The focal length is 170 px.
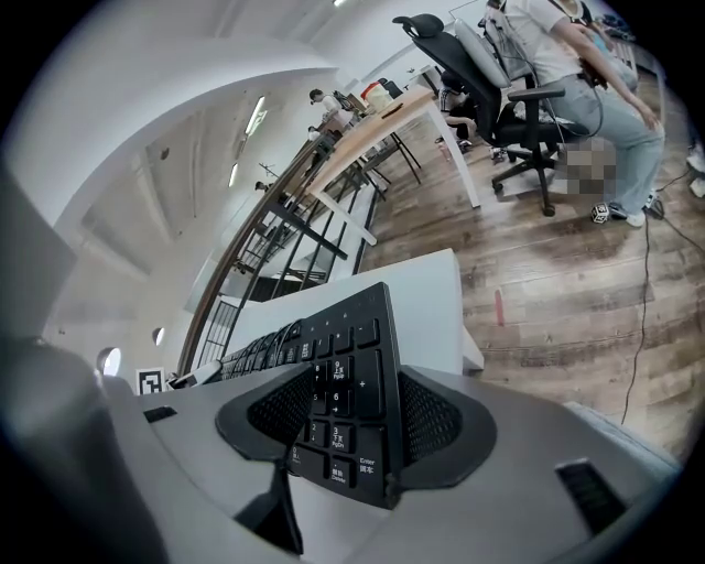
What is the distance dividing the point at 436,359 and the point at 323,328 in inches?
3.51

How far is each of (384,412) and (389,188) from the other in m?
2.152

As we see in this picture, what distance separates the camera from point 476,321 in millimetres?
666

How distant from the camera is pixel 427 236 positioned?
110.4cm

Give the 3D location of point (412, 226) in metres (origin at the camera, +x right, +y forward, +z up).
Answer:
(0.460, 1.262, 0.465)

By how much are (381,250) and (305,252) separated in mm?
2444

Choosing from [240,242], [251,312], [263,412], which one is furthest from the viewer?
[240,242]

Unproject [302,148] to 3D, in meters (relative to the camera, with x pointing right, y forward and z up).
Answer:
(-1.640, 4.271, 4.268)

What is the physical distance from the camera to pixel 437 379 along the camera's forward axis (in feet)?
0.263

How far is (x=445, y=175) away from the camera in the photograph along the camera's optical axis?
4.009 feet

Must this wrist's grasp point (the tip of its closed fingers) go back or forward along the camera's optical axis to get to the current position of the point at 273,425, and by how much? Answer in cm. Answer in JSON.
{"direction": "back", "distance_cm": 4.0}

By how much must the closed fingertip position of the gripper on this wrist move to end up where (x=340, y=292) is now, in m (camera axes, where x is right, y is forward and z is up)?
(-0.011, 0.108, 0.043)

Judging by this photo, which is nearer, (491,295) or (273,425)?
(273,425)

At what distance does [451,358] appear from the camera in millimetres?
94

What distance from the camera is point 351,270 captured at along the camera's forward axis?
1.484 meters

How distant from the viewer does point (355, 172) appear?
6.422 feet

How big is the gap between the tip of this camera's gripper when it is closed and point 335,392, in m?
0.026

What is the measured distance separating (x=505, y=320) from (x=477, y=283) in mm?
226

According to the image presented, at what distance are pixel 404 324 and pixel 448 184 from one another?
1.521m

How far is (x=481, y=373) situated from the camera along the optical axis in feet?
1.804

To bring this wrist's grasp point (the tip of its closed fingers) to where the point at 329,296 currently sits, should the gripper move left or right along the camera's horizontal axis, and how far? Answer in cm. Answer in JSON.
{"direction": "left", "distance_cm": 2.8}

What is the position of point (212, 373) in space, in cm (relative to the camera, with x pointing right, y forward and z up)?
(-27.1, 23.9, -17.0)

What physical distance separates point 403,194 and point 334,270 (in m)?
1.048

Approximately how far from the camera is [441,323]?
0.109 meters

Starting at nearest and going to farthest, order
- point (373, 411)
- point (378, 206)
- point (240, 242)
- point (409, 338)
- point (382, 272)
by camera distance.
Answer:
point (373, 411) < point (409, 338) < point (382, 272) < point (240, 242) < point (378, 206)

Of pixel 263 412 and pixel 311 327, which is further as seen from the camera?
pixel 311 327
